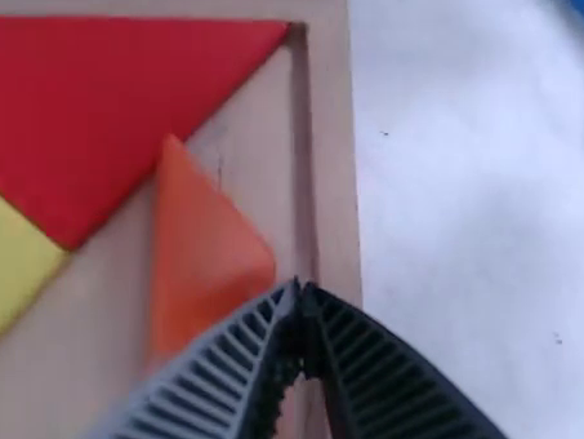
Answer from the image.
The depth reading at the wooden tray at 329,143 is 13cm.
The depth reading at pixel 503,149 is 14cm.
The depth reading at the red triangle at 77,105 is 13cm.
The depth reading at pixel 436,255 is 14cm.
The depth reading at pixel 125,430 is 9cm.
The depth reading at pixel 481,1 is 14cm.
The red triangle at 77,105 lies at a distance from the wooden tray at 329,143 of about 5cm.
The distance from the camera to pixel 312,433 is 13cm.
